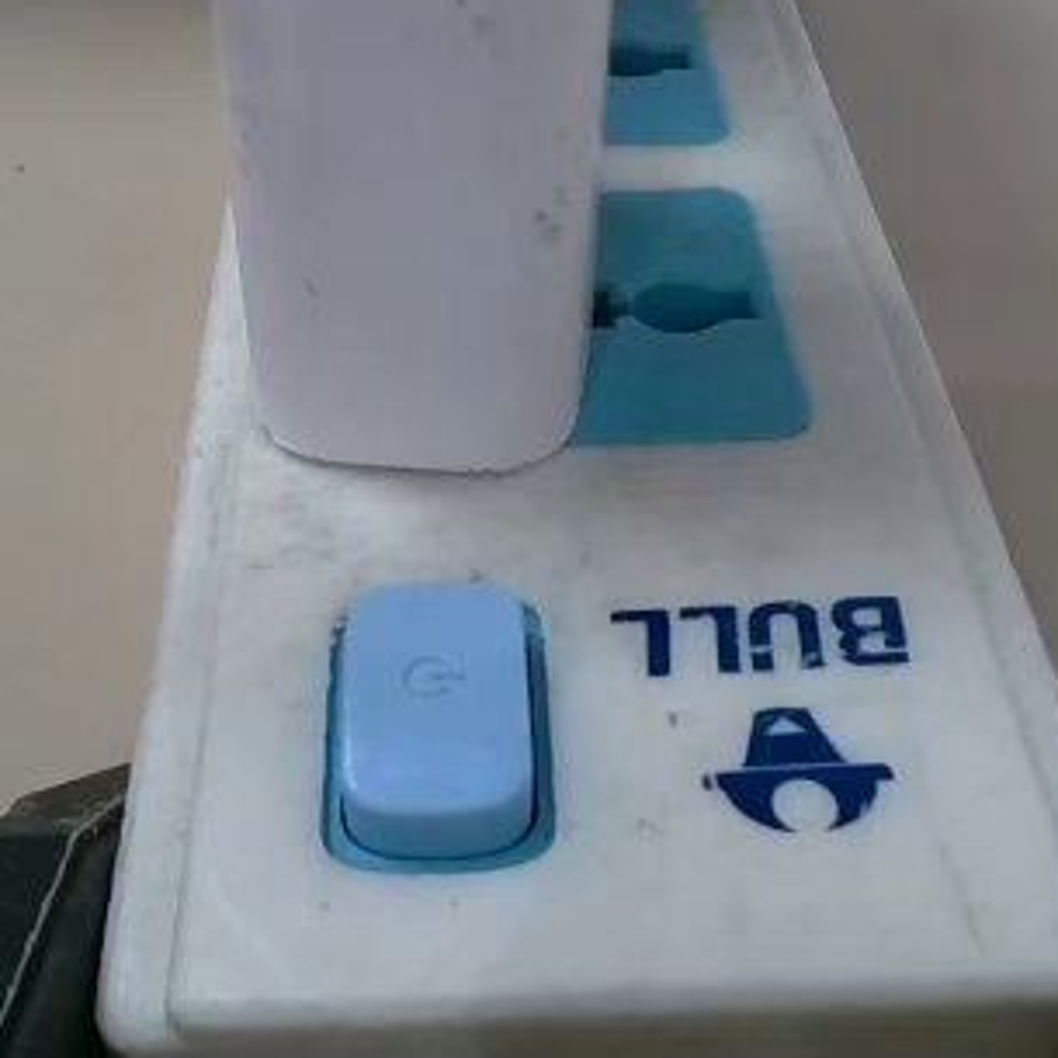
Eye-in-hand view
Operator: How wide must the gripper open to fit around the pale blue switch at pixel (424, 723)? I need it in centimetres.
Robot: 1.2
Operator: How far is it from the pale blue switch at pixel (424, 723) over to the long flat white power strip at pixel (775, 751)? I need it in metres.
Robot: 0.020
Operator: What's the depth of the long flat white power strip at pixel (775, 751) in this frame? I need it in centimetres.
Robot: 7.8
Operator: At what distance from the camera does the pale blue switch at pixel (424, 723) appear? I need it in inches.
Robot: 3.0
